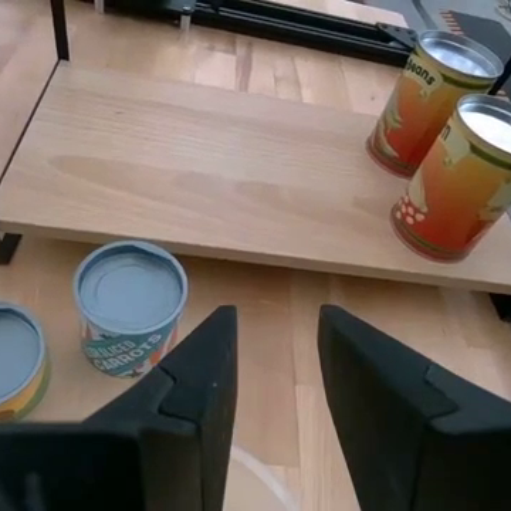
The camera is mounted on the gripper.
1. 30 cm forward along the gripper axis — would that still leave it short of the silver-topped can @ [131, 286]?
no
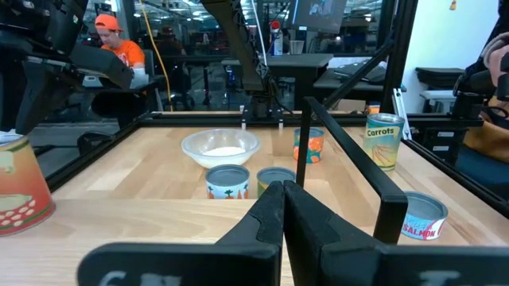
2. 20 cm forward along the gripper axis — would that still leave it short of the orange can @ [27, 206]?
no
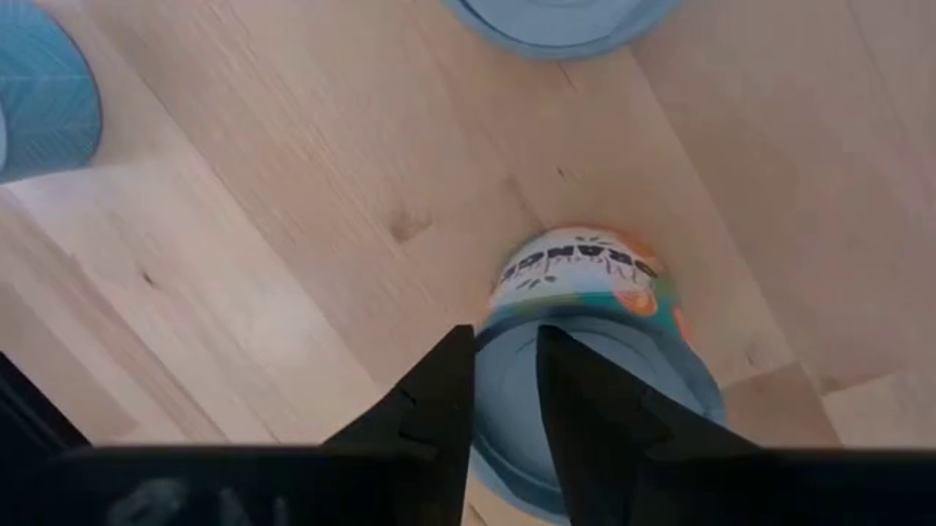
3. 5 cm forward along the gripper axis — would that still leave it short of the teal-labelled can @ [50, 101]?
yes
